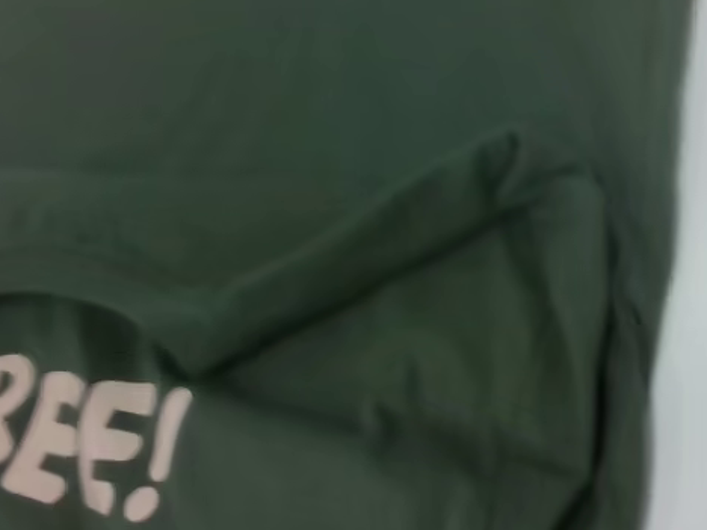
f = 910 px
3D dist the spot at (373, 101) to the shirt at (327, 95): 2.5 cm.
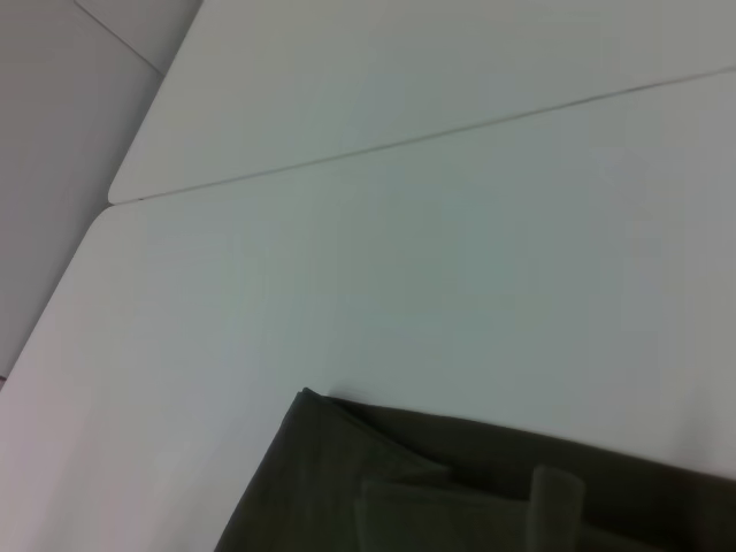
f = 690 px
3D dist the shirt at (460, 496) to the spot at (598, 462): 6.0 cm.
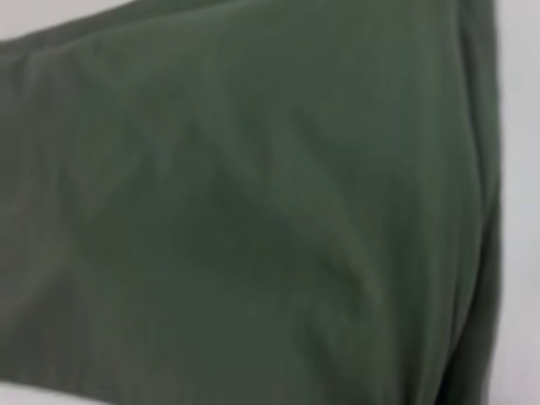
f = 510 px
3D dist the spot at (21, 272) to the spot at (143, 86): 12.8 cm.
